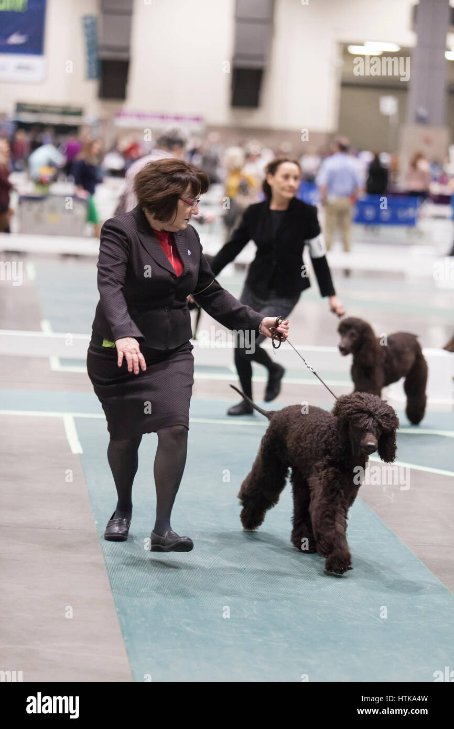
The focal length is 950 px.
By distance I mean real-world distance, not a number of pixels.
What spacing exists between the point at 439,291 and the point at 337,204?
7.97 ft

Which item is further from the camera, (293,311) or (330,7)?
(330,7)

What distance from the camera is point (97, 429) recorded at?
6.05m

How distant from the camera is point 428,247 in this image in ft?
61.6

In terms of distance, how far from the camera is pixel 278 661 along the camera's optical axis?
121 inches

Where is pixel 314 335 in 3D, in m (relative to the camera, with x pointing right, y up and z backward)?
(0.92, 0.31, -9.95)

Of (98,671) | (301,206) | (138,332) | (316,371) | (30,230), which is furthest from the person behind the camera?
(30,230)

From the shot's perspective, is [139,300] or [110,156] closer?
[139,300]

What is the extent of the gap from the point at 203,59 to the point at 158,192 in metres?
33.5

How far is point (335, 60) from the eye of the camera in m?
36.4

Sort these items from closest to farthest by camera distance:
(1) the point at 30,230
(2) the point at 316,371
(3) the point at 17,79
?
(2) the point at 316,371
(1) the point at 30,230
(3) the point at 17,79

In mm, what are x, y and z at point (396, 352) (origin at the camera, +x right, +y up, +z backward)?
(1143, 79, -6375)

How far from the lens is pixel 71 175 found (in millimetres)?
24109

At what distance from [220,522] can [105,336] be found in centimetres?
121

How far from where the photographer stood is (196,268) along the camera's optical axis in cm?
391

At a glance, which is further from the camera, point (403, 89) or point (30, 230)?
point (403, 89)

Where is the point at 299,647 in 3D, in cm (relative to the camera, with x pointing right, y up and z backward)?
(24, -96, -320)

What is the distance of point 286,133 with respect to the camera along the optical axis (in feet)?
120

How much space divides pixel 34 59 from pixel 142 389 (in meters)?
33.4

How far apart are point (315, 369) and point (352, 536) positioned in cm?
391

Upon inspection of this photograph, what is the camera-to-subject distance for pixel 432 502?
506 cm

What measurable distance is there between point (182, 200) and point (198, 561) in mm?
1494

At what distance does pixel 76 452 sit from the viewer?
217 inches
